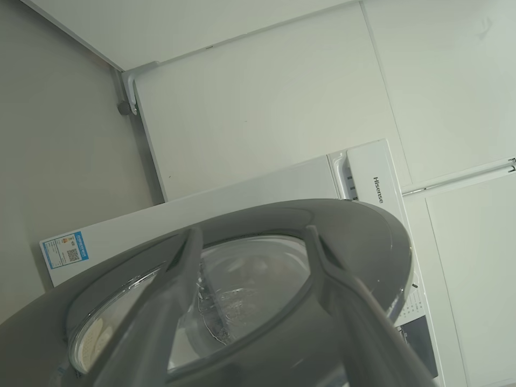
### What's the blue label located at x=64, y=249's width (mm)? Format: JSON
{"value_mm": 58}

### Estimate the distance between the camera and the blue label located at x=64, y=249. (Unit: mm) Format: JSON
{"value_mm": 513}

